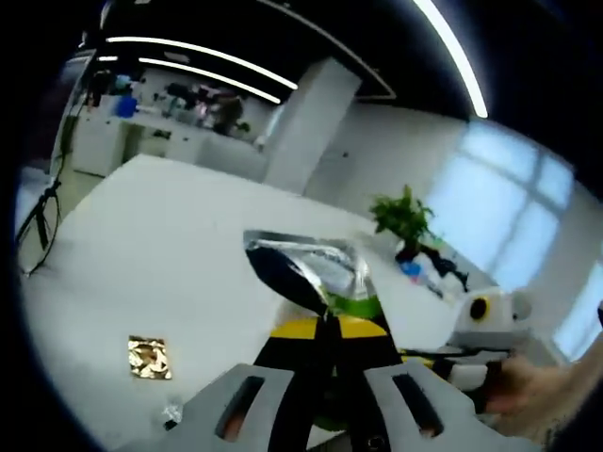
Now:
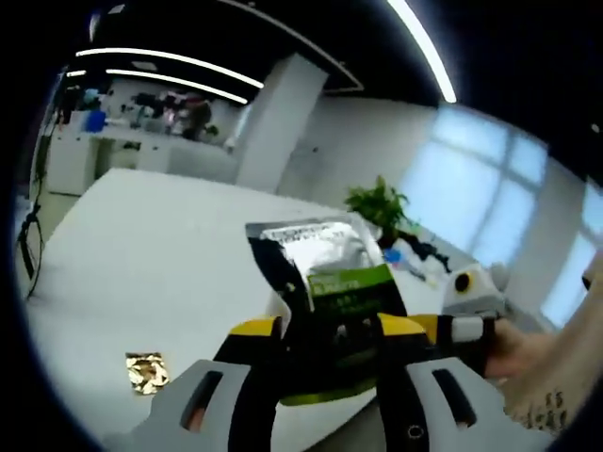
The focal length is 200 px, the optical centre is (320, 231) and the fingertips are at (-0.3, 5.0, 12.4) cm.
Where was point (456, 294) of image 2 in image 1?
[470, 321]
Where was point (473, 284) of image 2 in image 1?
[490, 313]
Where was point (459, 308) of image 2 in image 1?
[471, 337]
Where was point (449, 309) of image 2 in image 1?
[461, 336]
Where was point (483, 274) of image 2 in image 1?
[503, 302]
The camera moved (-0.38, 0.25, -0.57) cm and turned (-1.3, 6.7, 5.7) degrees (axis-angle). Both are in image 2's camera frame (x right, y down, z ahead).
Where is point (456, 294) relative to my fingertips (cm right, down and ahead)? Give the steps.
Match in image 1: (470, 321)
Lens distortion: too large to triangulate
Depth: about 18.4 cm
Right of the camera: about 15.8 cm
Down from the camera: about 7.3 cm
From the fingertips = (right, down, depth) - fingertips = (15.8, 7.3, 18.4) - (-0.3, 5.0, 12.4) = (16.1, 2.3, 6.0) cm
Is that point where the fingertips would close? no
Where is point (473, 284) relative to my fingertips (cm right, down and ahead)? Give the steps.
Match in image 1: (490, 313)
Lens distortion: too large to triangulate
Depth: about 16.8 cm
Right of the camera: about 17.0 cm
Down from the camera: about 5.9 cm
From the fingertips = (right, down, depth) - fingertips = (17.0, 5.9, 16.8) - (-0.3, 5.0, 12.4) = (17.3, 0.9, 4.4) cm
Is that point where the fingertips would close? no
